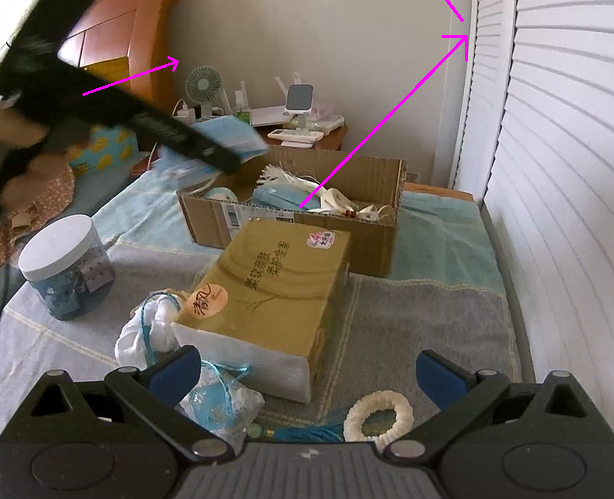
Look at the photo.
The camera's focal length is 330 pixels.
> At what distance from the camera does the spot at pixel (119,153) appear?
84.2 cm
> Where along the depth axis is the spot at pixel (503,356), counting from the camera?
23.0 cm
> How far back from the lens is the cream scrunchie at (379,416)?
20.0 cm
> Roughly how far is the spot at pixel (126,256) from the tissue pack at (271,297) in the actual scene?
24.4 cm
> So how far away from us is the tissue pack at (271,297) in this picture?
21.8 cm
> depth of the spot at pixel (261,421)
20.5 cm
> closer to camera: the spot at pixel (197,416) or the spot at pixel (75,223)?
The spot at pixel (197,416)
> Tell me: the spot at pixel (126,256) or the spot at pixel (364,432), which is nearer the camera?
The spot at pixel (364,432)
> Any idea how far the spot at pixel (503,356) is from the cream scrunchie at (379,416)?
11.9 cm
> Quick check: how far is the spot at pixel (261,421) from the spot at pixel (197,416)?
4.4 cm
